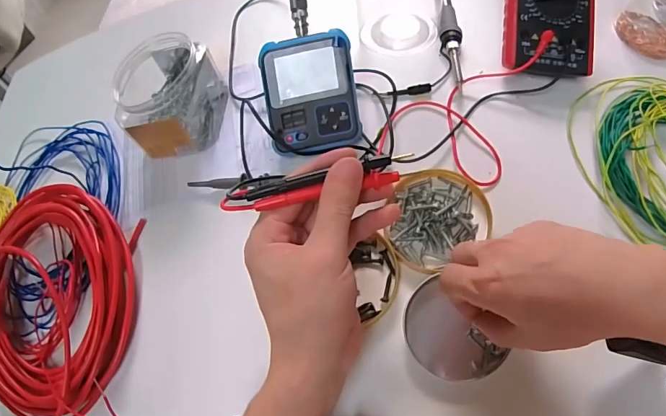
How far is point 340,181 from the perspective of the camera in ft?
0.824

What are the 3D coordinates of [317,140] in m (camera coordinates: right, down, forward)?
(-0.014, -0.056, 0.371)

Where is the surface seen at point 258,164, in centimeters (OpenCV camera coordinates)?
(-6.8, -4.1, 40.0)

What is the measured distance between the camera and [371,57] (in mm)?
447

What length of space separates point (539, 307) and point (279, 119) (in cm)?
25.5

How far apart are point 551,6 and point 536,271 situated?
0.293 m

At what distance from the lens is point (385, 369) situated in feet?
1.021

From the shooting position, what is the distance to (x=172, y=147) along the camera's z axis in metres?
0.416

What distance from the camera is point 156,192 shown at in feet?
1.340

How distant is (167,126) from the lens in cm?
41.9

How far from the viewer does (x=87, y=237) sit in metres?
0.362

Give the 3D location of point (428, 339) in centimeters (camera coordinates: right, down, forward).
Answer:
(6.9, 9.6, 31.2)

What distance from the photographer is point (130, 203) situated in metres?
0.412

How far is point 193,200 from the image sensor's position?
0.392 meters
